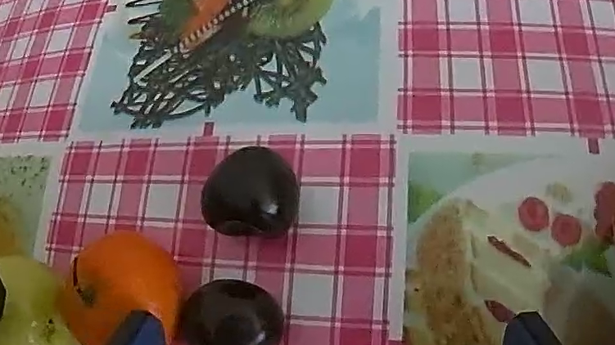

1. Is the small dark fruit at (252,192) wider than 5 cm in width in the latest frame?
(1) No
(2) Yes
1
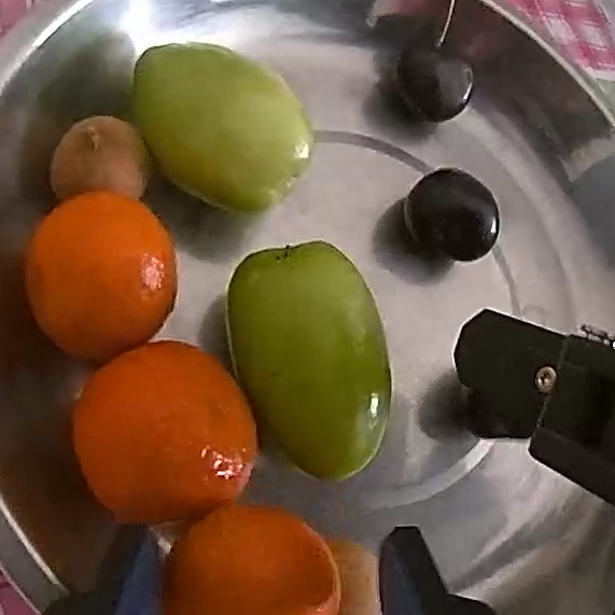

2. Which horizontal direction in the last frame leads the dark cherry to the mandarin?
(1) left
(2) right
1
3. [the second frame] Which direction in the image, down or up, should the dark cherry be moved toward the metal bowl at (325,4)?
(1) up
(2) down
1
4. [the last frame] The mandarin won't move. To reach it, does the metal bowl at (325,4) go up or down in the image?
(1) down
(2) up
1
